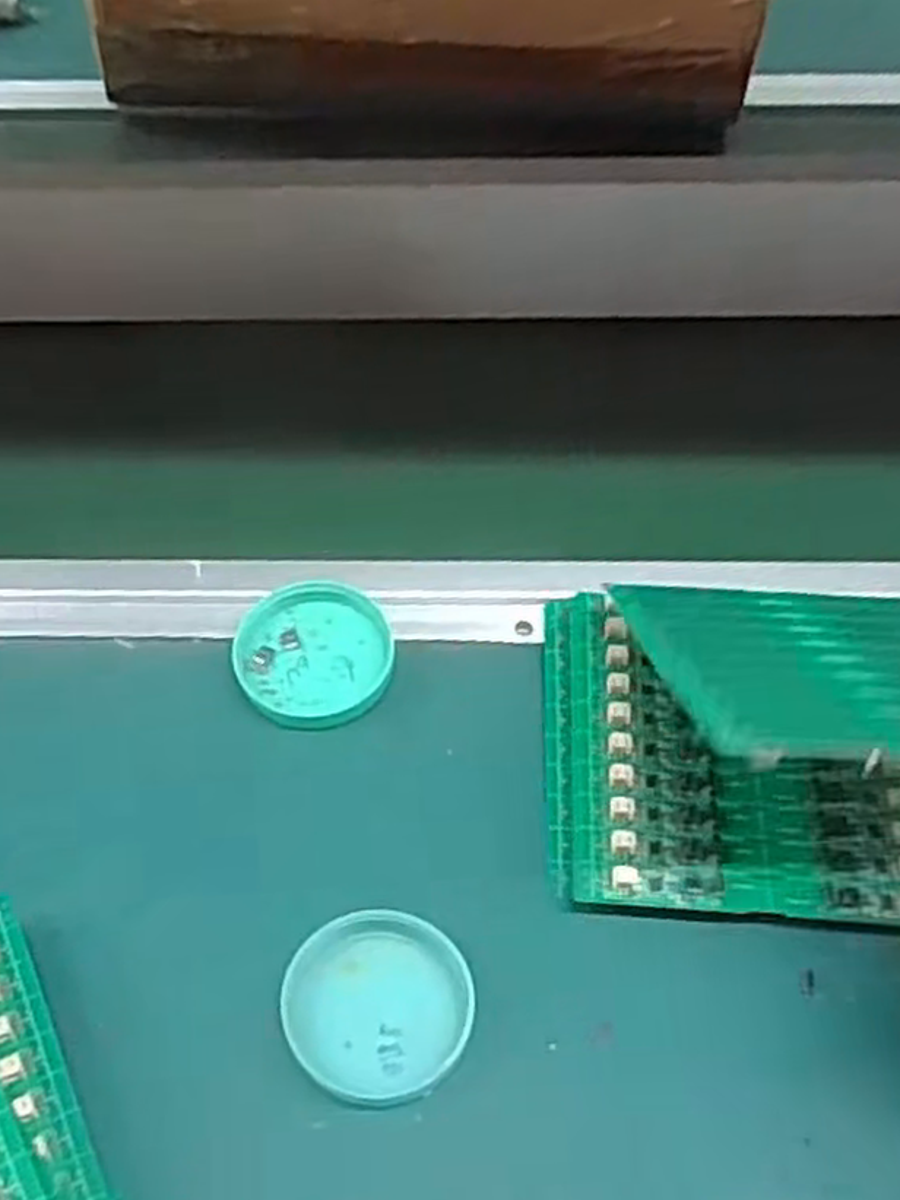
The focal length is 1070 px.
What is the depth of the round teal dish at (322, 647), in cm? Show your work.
Endpoints: (229, 655), (395, 655)
True size ≈ 7.1 cm
Size in the image = 395 - 229 = 166 px
Distance from the camera = focal length × true size / size in the image = 1070 × 7.1 / 166 = 45.8 cm
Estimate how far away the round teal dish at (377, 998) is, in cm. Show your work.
Endpoints: (377, 910), (377, 1109)
True size ≈ 6.9 cm
Size in the image = 1109 - 910 = 199 px
Distance from the camera = focal length × true size / size in the image = 1070 × 6.9 / 199 = 37.1 cm
